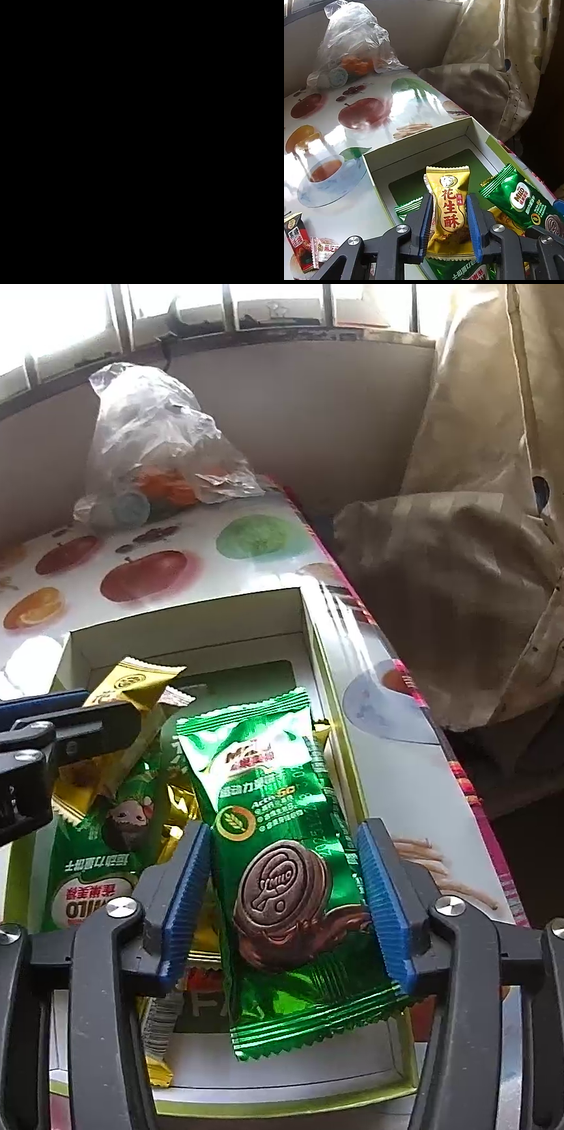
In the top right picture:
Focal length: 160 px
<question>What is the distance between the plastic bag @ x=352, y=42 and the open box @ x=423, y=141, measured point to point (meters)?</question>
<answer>The distance is about 0.263 meters.</answer>
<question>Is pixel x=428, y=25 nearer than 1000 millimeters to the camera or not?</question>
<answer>yes</answer>
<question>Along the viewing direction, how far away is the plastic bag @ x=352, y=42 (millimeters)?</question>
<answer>The plastic bag @ x=352, y=42 sits about 262 millimeters away.</answer>
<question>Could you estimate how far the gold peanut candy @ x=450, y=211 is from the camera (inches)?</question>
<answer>4.2 inches.</answer>
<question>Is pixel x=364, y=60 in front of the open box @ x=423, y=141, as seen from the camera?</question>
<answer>no</answer>
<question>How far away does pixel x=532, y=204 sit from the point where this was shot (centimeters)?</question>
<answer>11.5 centimeters from the camera.</answer>
